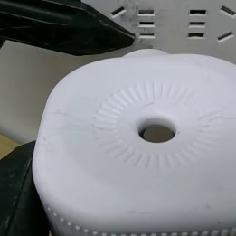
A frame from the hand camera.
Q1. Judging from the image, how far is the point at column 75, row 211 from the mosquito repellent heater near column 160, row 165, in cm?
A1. 1.9 centimetres.

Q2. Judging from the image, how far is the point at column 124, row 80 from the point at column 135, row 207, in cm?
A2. 3.8 centimetres.

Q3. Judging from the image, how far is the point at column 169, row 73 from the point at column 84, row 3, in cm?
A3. 9.8 centimetres.

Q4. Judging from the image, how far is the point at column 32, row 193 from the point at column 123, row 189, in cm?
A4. 1.9 centimetres.

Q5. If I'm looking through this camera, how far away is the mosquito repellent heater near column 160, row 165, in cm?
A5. 7.1 centimetres.

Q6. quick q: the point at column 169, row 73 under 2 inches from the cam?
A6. No.

